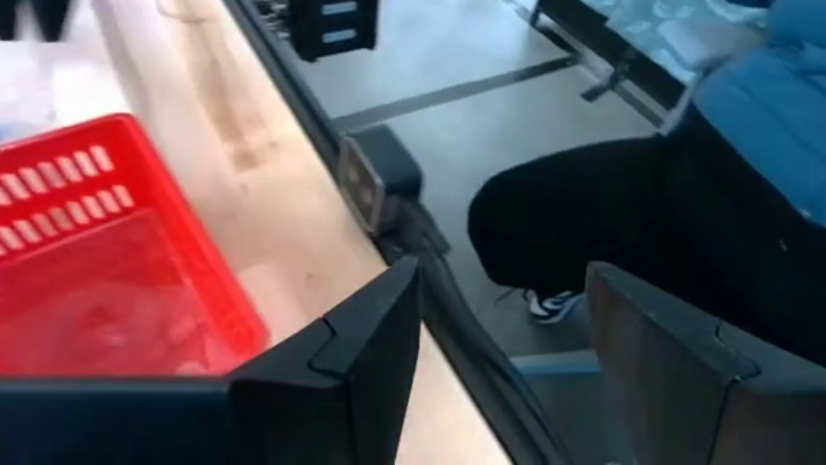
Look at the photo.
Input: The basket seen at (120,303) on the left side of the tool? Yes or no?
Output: Yes.
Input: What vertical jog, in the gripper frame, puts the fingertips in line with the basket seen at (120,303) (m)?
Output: Down 0.068 m.
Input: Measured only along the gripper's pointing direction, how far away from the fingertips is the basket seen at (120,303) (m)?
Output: ~0.102 m.
